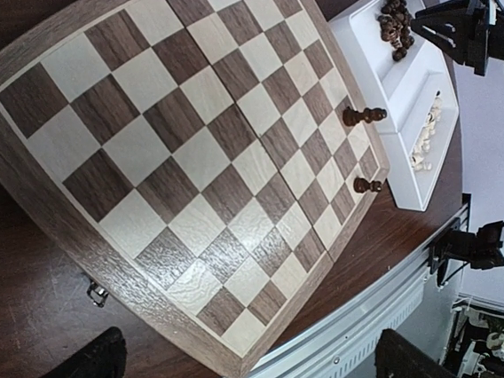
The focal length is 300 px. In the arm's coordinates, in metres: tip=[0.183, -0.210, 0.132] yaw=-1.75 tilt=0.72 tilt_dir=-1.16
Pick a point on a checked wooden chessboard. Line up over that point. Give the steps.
Checked wooden chessboard: at (164, 128)
Spot straight below the gripper: (156, 274)
Offset right in the image: about 0.005 m
Offset up in the image: about 0.088 m
Image right, in the arm's axes = (cos(yaw), sin(yaw)) = (cos(-1.75), sin(-1.75)) = (-0.178, -0.984)
Image up, in the arm's axes = (-sin(yaw), cos(yaw)) = (0.984, -0.178)
Move = offset right * image right + offset up * image up = 0.005 * (-0.178, -0.984) + 0.088 * (0.984, -0.178) = (0.086, -0.021) m
New position = tip + move = (0.183, -0.210) + (0.086, -0.021) = (0.269, -0.231) m
Length of the move = sqrt(0.086^2 + (-0.021)^2) = 0.089 m
Lined up before moving (within 0.02 m)? 0.089 >= 0.02, so no
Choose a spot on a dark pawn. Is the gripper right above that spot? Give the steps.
Dark pawn: at (361, 185)
Spot straight below the gripper: (156, 274)
Offset right in the image: about 0.197 m
Offset up in the image: about 0.053 m
Image right, in the arm's axes = (cos(yaw), sin(yaw)) = (cos(-1.75), sin(-1.75)) = (-0.178, -0.984)
Image up, in the arm's axes = (-sin(yaw), cos(yaw)) = (0.984, -0.178)
Move = offset right * image right + offset up * image up = 0.197 * (-0.178, -0.984) + 0.053 * (0.984, -0.178) = (0.017, -0.203) m
New position = tip + move = (0.183, -0.210) + (0.017, -0.203) = (0.200, -0.413) m
Length of the move = sqrt(0.017^2 + (-0.203)^2) = 0.204 m
Lined up (within 0.02 m)? 0.204 >= 0.02, so no
